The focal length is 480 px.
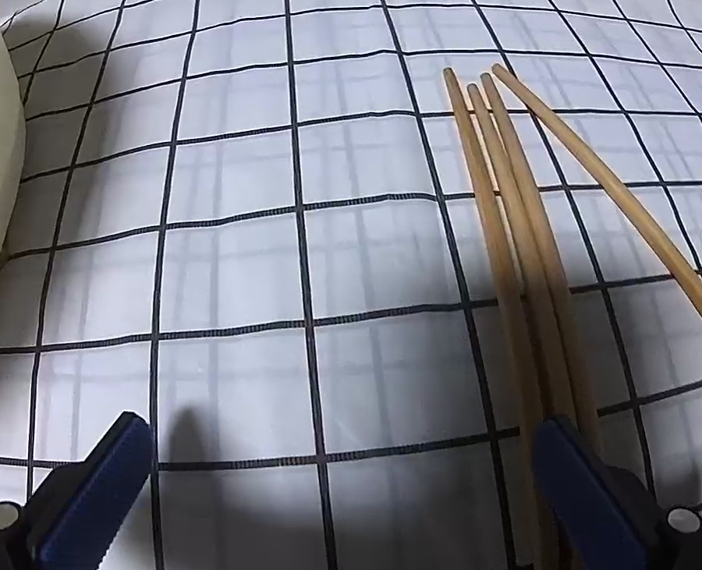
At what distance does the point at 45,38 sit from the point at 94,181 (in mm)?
138

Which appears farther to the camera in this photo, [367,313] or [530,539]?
[367,313]

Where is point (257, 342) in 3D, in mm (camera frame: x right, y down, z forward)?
(-27, 17, 135)

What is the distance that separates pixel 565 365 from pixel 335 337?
0.068m

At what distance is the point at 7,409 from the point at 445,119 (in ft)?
0.616

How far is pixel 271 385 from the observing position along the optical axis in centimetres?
12.9

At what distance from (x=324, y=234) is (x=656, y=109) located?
16.3 cm

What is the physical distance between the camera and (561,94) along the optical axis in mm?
177

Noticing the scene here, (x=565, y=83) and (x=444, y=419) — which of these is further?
(x=565, y=83)

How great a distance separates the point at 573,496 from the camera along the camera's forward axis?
8.5 cm

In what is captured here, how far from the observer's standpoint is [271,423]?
0.408ft

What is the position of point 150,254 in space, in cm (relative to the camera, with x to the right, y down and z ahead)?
(-6.6, -1.0, 14.9)

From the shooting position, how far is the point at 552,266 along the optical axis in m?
0.140

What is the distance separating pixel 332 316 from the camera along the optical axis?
137 mm

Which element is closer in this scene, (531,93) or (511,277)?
(511,277)

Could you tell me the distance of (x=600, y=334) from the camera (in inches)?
5.19

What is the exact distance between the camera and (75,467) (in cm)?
7.9
